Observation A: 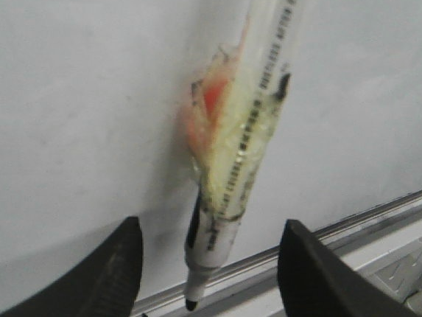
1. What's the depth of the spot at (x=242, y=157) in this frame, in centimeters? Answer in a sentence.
It's about 9.8 cm away.
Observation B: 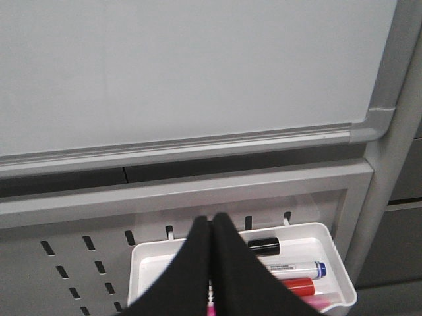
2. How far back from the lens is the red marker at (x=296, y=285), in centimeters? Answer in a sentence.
Its depth is about 29.6 cm.
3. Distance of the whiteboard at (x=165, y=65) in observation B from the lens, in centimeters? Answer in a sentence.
I'd say 21.5 cm.
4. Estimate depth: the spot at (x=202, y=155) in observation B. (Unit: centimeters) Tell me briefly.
Approximately 25.7 cm.
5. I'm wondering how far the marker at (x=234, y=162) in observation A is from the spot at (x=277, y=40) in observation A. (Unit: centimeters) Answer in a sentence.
The distance is about 3.4 cm.
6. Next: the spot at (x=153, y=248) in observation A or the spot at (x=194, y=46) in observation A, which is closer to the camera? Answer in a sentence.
That would be the spot at (x=194, y=46) in observation A.
